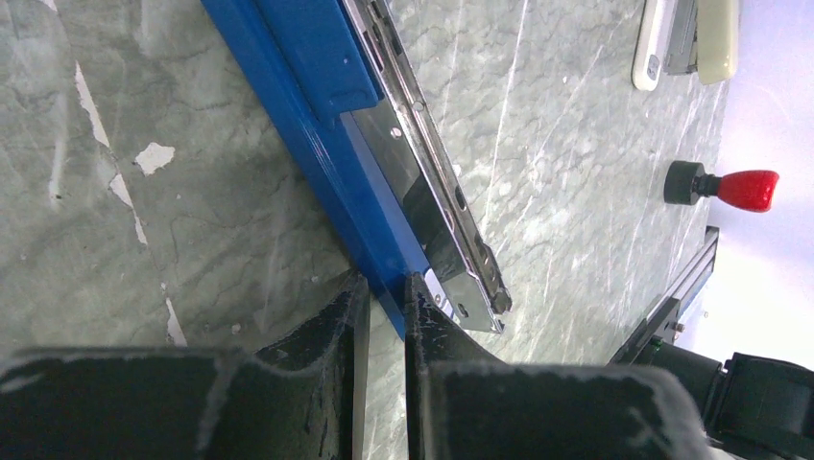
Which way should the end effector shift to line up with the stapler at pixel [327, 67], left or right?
left
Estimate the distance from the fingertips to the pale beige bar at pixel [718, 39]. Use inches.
10.0 inches
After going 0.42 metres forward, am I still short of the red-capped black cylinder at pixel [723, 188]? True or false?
false
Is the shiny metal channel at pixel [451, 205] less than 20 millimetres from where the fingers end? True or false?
false
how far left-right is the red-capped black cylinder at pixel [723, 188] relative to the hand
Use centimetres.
right: 28.1 centimetres
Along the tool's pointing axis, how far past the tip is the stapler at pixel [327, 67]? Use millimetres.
16 millimetres
